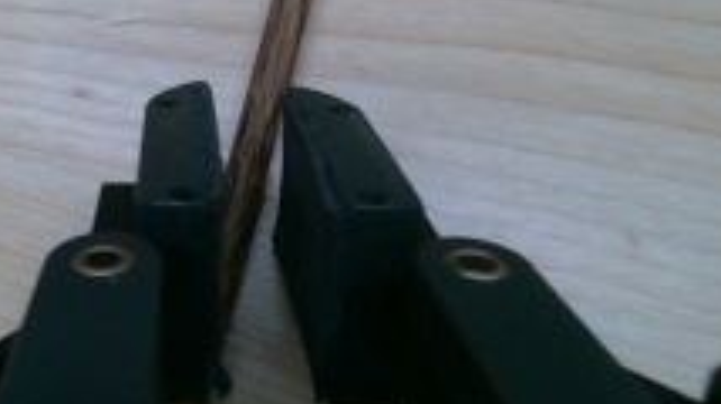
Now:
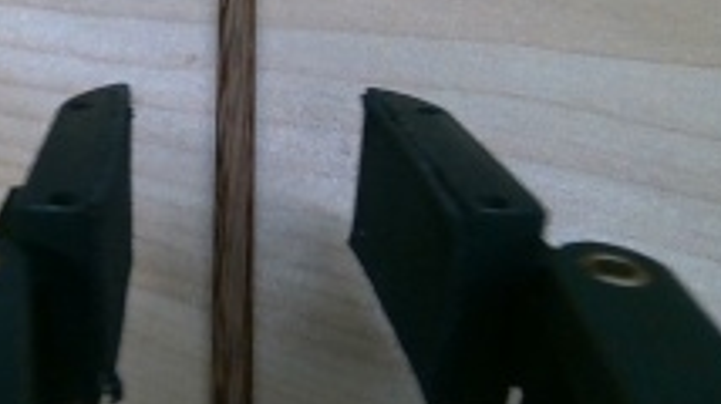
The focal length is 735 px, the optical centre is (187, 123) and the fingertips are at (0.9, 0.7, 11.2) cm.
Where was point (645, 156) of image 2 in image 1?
[646, 43]
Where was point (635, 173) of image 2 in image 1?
[637, 59]
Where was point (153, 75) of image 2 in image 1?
out of view
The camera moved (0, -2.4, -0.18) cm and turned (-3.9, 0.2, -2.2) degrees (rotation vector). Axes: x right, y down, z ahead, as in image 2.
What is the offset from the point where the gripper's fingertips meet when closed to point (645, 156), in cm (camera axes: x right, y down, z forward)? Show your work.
Same point in image 1: (646, 43)
Lens distortion: small
Without the rotation = (646, 43) rotated by (3.9, -0.2, 2.2) degrees = (650, 10)
Disparity in y = 10 - 156 = -146 px
Pixels from centre = 10 - 123 = -113 px
Depth = (focal length · move down - pixels from centre · move ahead) / disparity = (735 · (-2.4) - (-113) · (-0.18)) / (-146) = (-1764 - 20.34) / (-146) = -1784.34 / (-146) = 12.2 cm
Right of the camera = (x - centre x) · depth / focal length = (645 - 187) · 12.2 / 735 = 7.6 cm
Down from the camera = (y - centre y) · depth / focal length = (156 - 123) · 12.2 / 735 = 0.5 cm
Offset = (right, down, depth) - fingertips = (7.6, 0.5, 12.2) - (0.9, 0.7, 11.2) = (6.7, -0.2, 1.0) cm
Between the fingers? no
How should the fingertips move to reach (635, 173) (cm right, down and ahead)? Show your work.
Same point in image 1: (637, 59)
Lens distortion: small
Without the rotation = (637, 59) rotated by (3.9, -0.2, 2.2) degrees = (640, 26)
Disparity in y = 26 - 173 = -147 px
Pixels from centre = 26 - 123 = -97 px
Depth = (focal length · move down - pixels from centre · move ahead) / disparity = (735 · (-2.4) - (-97) · (-0.18)) / (-147) = (-1764 - 17.46) / (-147) = -1781.46 / (-147) = 12.1 cm
Right of the camera = (x - centre x) · depth / focal length = (635 - 187) · 12.1 / 735 = 7.4 cm
Down from the camera = (y - centre y) · depth / focal length = (173 - 123) · 12.1 / 735 = 0.8 cm
Offset = (right, down, depth) - fingertips = (7.4, 0.8, 12.1) - (0.9, 0.7, 11.2) = (6.5, 0.1, 0.9) cm
Between the fingers? no
